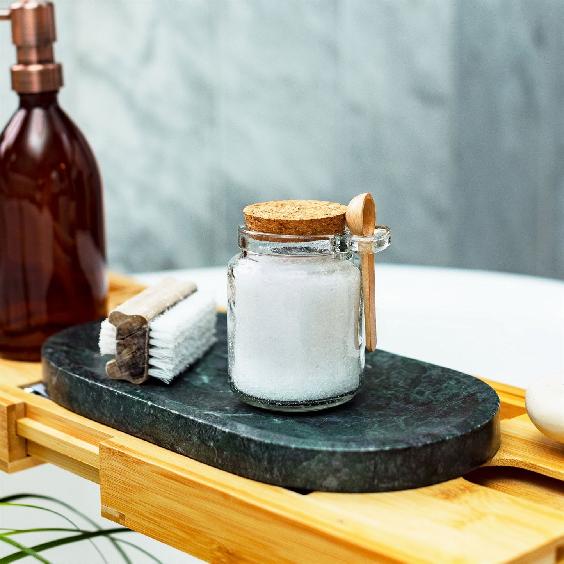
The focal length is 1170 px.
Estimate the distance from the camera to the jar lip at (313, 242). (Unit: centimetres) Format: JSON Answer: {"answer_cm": 60.5}
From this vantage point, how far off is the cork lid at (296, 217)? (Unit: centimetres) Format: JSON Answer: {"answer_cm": 59.9}
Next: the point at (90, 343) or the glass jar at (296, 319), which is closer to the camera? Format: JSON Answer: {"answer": "glass jar at (296, 319)"}
